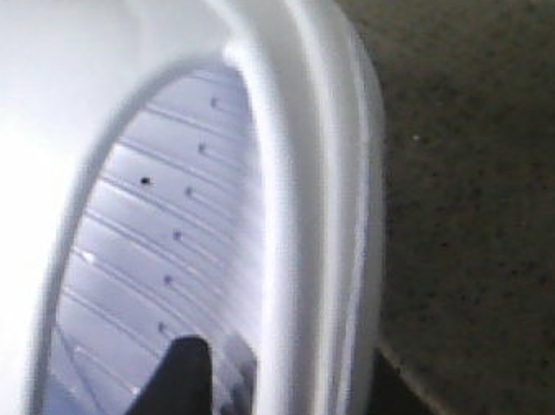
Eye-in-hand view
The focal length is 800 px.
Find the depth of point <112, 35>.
5.0 inches
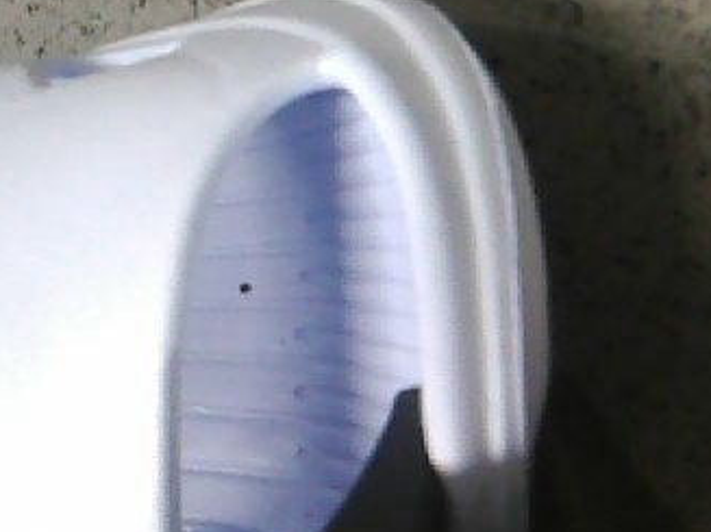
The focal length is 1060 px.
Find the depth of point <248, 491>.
6.4 inches
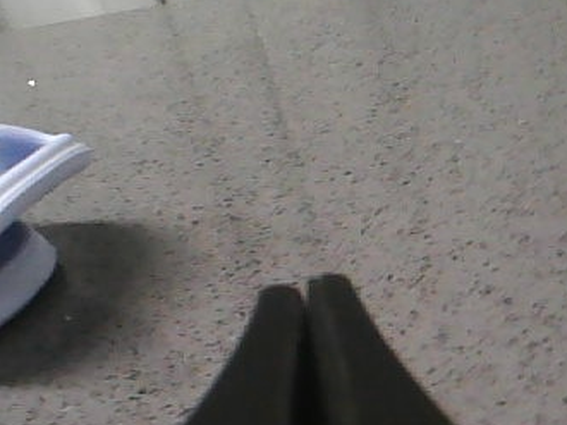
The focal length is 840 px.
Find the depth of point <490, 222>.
12.8 inches
